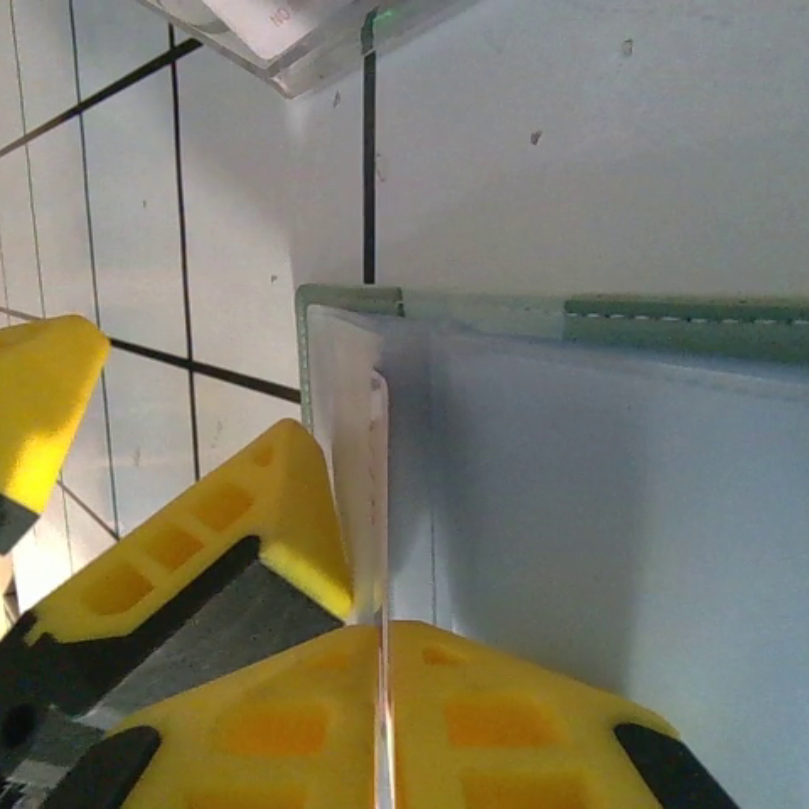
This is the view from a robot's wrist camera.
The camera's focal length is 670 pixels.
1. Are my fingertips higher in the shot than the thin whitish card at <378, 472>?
no
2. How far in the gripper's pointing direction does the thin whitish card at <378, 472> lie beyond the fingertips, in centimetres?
~4.1 cm
